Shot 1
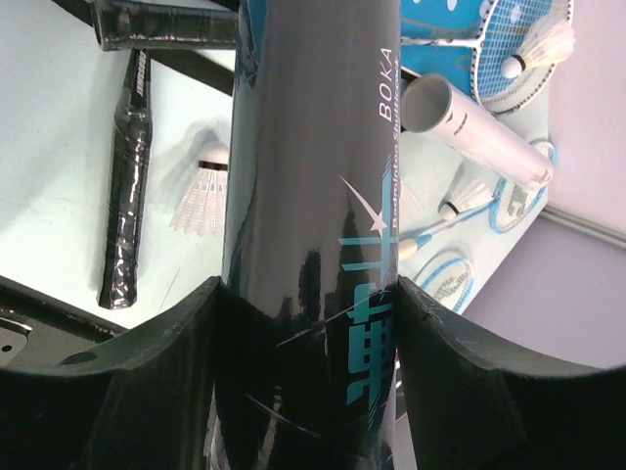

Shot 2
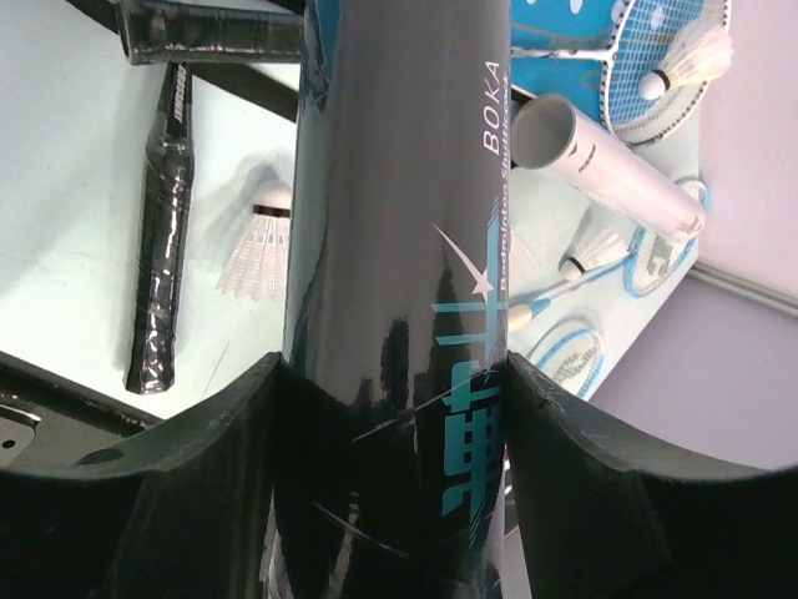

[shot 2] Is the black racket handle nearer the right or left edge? Left.
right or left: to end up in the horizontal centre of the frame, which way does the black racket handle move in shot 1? Right.
